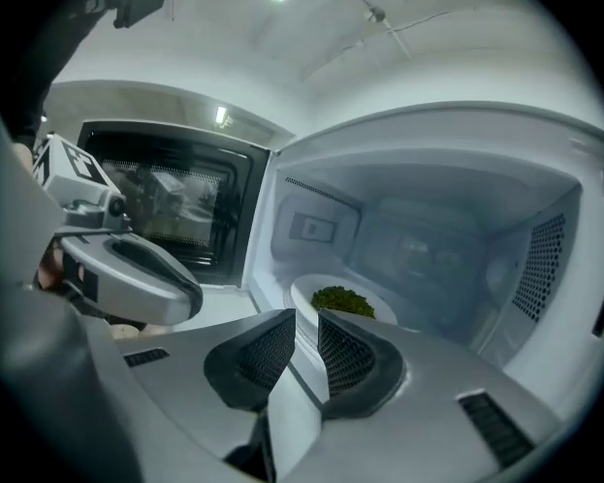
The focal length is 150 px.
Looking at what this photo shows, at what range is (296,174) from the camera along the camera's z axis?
0.675 ft

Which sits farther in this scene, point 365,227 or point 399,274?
point 365,227

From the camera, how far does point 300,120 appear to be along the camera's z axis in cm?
193.8

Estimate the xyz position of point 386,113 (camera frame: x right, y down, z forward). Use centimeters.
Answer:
(5.7, -8.6, 7.1)

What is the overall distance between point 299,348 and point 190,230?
0.733 feet

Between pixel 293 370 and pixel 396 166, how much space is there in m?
0.217

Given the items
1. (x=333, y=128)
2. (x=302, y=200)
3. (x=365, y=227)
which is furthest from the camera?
(x=365, y=227)

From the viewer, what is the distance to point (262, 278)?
0.760ft

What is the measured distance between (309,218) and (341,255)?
141 mm

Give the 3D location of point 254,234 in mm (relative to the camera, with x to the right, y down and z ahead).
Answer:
(-76, -12, 229)

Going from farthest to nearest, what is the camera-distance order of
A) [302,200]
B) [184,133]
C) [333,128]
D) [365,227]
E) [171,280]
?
[365,227] → [302,200] → [184,133] → [333,128] → [171,280]

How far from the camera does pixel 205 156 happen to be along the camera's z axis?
0.169 meters

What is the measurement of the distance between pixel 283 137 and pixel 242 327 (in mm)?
2832

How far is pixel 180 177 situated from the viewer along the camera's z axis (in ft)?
0.554

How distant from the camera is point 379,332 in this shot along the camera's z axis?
0.230 feet

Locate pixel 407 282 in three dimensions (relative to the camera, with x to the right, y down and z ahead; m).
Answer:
(0.226, 0.089, 0.268)

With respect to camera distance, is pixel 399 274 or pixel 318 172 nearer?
pixel 318 172

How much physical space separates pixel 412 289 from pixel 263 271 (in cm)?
30.3

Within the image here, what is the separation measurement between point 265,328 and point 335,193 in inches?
10.09

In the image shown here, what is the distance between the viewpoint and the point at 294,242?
0.981ft

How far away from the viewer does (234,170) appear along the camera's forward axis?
0.634ft

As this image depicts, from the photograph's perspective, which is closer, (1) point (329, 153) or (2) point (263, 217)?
(1) point (329, 153)

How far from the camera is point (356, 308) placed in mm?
180
